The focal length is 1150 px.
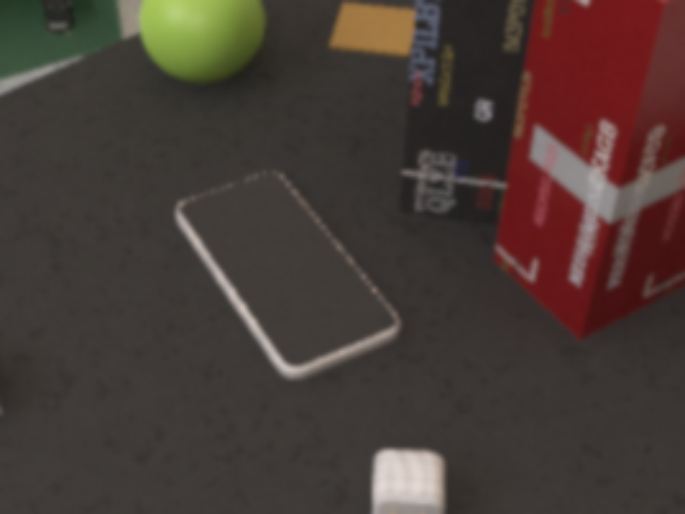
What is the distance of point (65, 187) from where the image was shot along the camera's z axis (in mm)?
678

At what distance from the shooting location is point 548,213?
0.583 metres

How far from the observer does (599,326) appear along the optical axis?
60.5 cm

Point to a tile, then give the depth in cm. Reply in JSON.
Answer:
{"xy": [374, 29], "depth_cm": 79.9}

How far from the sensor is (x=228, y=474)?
539 mm

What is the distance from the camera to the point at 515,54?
0.581m

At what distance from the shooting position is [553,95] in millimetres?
542

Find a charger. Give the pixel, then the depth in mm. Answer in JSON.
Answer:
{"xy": [407, 492], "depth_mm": 505}

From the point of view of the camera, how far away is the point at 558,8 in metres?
0.515

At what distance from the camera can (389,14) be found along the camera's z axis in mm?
813
